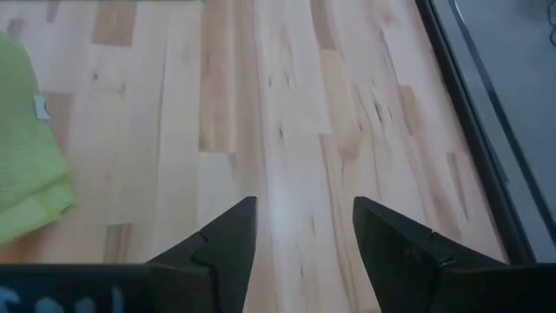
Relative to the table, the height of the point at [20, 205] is four centimetres.
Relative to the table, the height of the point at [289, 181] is zero centimetres.
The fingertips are twenty-one centimetres off the table.
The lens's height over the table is thirty-two centimetres.
